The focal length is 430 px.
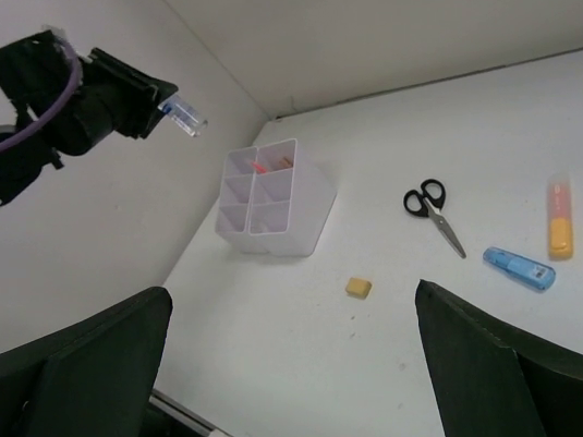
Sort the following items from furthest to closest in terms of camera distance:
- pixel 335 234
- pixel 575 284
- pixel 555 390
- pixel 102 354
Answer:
pixel 335 234
pixel 575 284
pixel 102 354
pixel 555 390

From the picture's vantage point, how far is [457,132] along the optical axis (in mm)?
692

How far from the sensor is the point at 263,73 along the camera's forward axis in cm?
107.5

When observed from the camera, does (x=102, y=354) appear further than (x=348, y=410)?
No

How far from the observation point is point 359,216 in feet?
2.325

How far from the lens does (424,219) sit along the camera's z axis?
618 millimetres

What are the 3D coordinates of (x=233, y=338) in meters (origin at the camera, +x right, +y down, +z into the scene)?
(-0.096, 0.199, 0.710)

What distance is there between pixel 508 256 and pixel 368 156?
362 millimetres

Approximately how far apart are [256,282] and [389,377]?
0.328m

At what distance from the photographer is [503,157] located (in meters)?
0.600

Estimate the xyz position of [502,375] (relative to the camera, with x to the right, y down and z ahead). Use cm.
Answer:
(4.1, 3.0, 8.0)

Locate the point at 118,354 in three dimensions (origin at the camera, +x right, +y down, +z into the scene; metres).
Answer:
(-0.044, 0.034, 0.108)

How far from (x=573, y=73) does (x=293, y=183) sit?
1.464 feet

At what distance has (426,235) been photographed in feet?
1.958

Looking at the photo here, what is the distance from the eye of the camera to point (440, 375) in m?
0.120

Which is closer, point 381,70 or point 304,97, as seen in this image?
point 381,70

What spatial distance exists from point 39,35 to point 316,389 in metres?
0.504

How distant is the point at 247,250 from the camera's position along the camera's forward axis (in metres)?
0.819

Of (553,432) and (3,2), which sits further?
(3,2)

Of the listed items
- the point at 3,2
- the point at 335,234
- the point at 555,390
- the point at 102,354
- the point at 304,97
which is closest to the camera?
the point at 555,390

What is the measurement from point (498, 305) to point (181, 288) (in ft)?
2.092

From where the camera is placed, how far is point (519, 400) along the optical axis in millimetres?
74

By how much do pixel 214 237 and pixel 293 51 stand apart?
44.4cm
